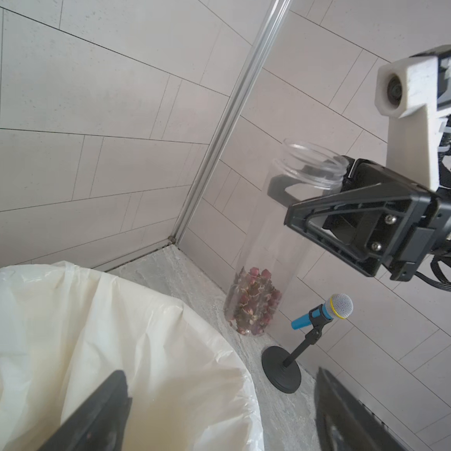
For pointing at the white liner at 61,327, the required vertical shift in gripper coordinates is down.
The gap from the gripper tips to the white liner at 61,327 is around 9.9 inches.
